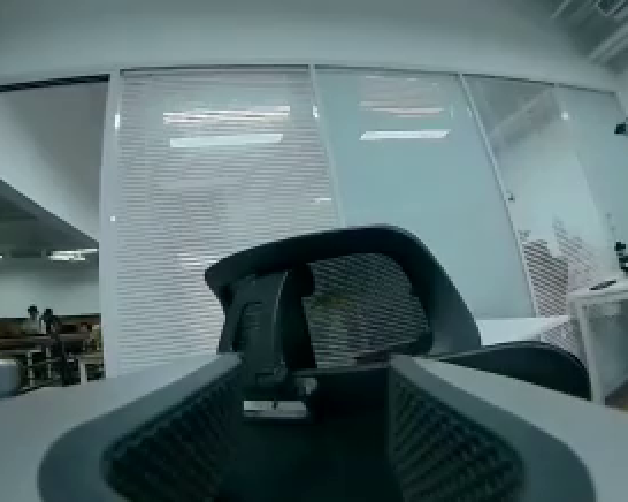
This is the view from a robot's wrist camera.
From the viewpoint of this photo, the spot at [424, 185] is 1836 mm away.
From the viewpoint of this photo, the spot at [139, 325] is 1423 mm away.
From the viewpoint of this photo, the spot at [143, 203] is 1503 mm away.
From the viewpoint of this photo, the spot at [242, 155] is 1649 mm away.
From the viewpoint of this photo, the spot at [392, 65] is 1916 mm away.
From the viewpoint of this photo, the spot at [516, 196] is 1980 mm away.
